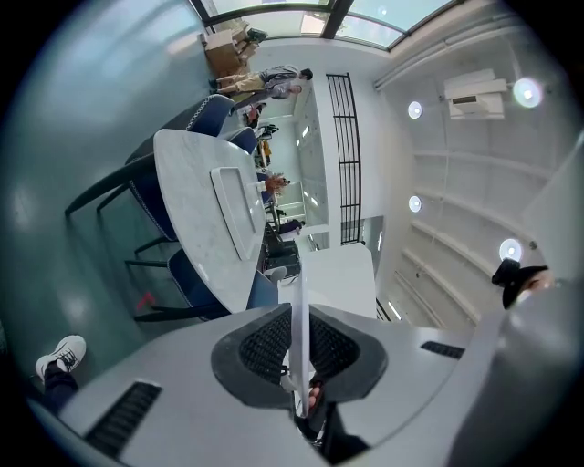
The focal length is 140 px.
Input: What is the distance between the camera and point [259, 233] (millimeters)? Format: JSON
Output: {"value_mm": 1005}
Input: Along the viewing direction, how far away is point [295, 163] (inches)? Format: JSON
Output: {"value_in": 245.8}
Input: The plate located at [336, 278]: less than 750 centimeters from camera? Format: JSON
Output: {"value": true}
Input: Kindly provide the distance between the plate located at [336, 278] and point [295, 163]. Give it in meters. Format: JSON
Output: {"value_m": 5.475}
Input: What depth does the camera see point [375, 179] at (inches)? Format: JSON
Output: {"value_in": 161.2}
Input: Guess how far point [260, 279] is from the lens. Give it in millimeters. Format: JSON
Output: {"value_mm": 892}
